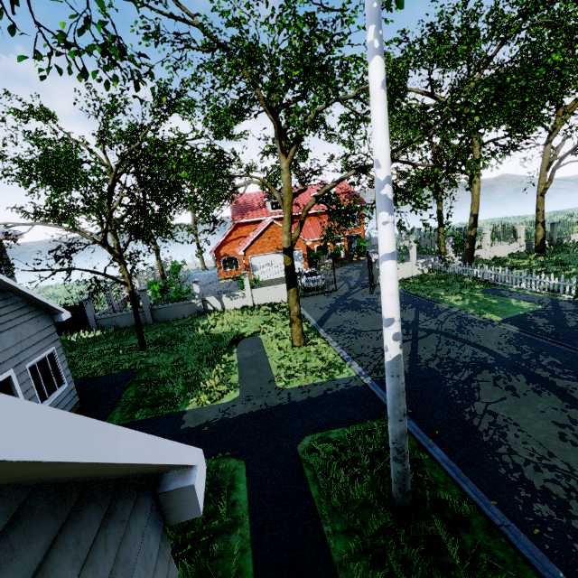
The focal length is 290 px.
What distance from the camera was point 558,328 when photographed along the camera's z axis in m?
11.1

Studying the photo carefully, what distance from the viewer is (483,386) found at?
8383 millimetres

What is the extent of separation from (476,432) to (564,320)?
8519 millimetres

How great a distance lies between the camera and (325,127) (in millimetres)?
19062

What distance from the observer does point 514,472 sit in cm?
570

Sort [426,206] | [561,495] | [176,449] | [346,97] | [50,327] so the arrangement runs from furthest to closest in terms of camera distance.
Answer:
1. [346,97]
2. [426,206]
3. [50,327]
4. [561,495]
5. [176,449]

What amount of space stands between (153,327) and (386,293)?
16.7 m

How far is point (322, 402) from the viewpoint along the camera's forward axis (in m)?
8.56

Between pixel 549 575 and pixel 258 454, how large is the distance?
5216 millimetres

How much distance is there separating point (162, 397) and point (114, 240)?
17.6 m

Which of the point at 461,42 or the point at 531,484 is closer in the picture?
the point at 531,484

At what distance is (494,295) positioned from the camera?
15.6 meters

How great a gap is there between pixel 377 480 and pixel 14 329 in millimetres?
9625

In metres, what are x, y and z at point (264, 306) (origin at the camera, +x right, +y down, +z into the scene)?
(-1.67, 1.19, 19.45)

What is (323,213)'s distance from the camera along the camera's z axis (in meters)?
33.8

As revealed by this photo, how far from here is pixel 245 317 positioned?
16.7m

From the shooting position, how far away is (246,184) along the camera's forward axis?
1497cm

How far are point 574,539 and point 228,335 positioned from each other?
40.8 ft

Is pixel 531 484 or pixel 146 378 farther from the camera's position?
pixel 146 378

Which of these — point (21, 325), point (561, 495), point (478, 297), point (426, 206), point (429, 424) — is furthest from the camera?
point (478, 297)

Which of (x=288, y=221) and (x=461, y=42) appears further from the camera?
(x=461, y=42)

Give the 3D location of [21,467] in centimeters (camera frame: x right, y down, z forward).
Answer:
(-71, 47, 77)

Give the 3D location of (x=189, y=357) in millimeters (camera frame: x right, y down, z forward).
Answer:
(-4330, 2958, 12539)
